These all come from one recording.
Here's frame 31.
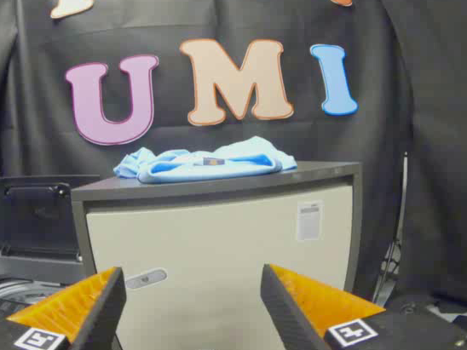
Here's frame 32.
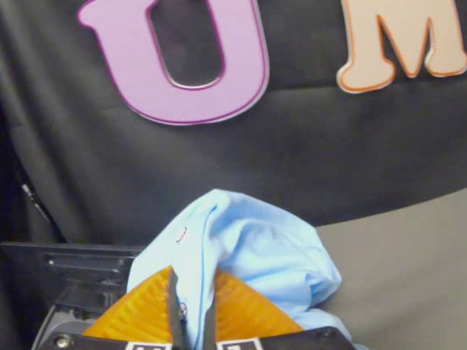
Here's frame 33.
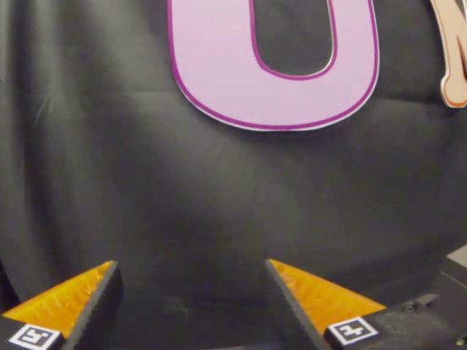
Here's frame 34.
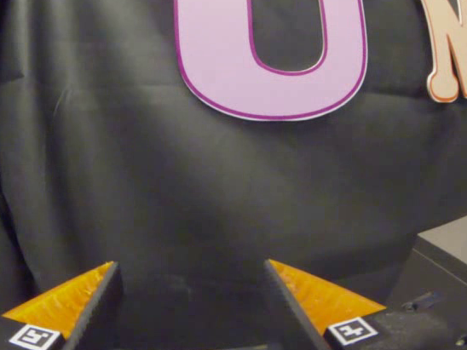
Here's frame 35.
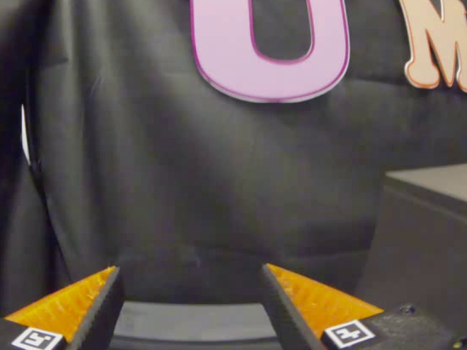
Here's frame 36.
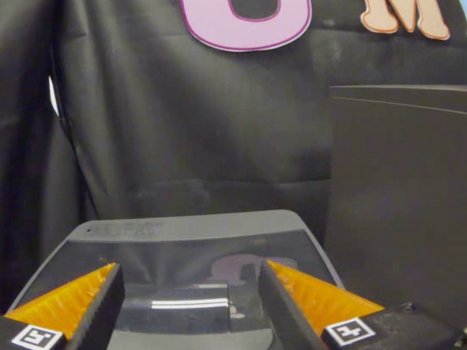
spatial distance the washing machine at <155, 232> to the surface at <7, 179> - 245 millimeters
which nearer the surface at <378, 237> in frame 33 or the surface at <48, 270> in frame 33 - the surface at <48, 270> in frame 33
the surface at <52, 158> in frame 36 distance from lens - 455 millimeters
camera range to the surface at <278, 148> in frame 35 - 409 millimeters
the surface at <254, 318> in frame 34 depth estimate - 423 millimeters
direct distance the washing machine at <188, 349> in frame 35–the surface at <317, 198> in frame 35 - 312 millimeters
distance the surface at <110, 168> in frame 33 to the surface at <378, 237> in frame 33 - 365 millimeters
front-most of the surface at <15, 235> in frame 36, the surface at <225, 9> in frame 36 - the surface at <15, 235> in frame 36
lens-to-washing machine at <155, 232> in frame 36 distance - 389 millimeters
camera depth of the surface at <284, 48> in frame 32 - 363 millimeters
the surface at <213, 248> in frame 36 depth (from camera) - 362 millimeters
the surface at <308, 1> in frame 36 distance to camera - 421 millimeters
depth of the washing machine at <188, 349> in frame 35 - 246 millimeters
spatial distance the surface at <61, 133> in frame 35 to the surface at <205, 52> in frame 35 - 261 millimeters
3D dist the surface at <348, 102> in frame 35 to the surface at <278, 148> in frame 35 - 142 millimeters
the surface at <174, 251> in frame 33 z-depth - 313 millimeters
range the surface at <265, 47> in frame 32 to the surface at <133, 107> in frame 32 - 238 millimeters
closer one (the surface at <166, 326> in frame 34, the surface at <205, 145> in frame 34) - the surface at <205, 145> in frame 34
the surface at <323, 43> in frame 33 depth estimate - 266 millimeters
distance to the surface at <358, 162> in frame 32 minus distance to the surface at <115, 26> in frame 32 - 149 millimeters
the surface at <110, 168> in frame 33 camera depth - 274 millimeters
